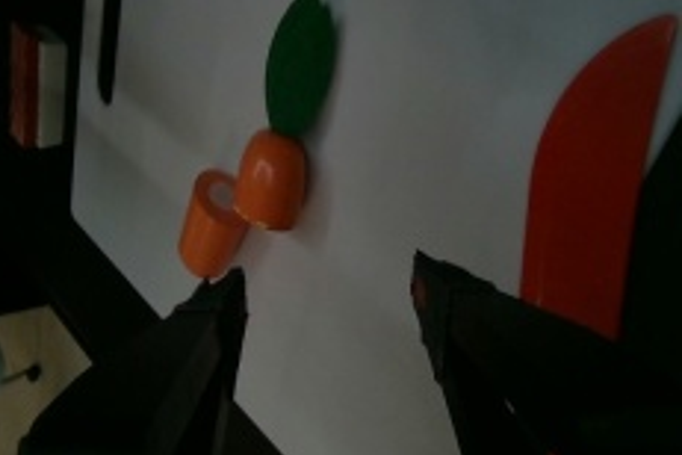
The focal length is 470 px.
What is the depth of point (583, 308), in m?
0.19
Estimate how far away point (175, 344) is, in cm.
9.7
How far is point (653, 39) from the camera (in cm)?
16.5
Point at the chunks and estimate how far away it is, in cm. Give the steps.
Position in the image: (246, 199)
Opposite edges: (237, 173), (306, 187)
Size in pixels = √((306 − 237)² + (187 − 173)²) = 70 px
Real size ≈ 3.8 cm
Distance from the camera = focal length × real size ÷ size in pixels = 470 × 3.8 ÷ 70 = 25.5 cm
